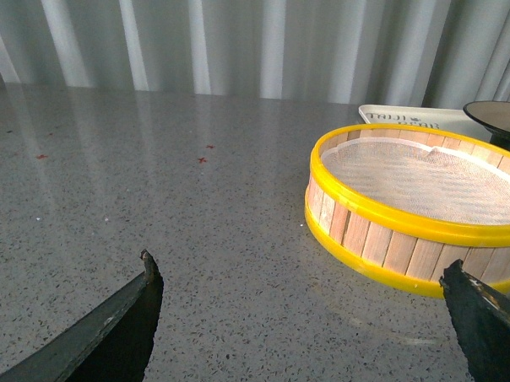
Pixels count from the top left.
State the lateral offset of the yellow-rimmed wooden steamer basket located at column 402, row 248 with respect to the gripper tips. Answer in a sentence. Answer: The lateral move that lines the hand up with the yellow-rimmed wooden steamer basket is 90 mm right.
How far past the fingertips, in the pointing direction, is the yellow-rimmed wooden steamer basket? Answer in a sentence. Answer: Depth-wise, along the approach, the yellow-rimmed wooden steamer basket lies in front of the fingers by 124 mm.
